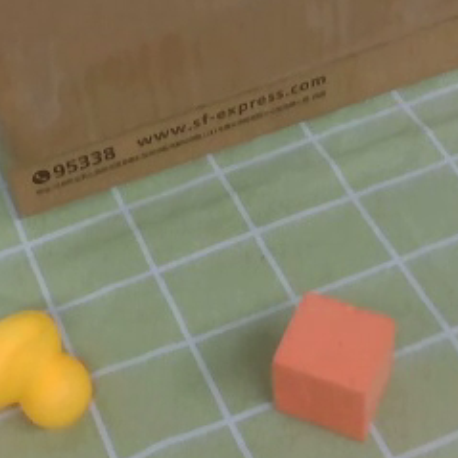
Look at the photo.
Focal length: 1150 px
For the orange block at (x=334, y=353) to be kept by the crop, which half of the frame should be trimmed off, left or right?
left

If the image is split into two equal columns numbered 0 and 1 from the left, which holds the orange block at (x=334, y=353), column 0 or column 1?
column 1

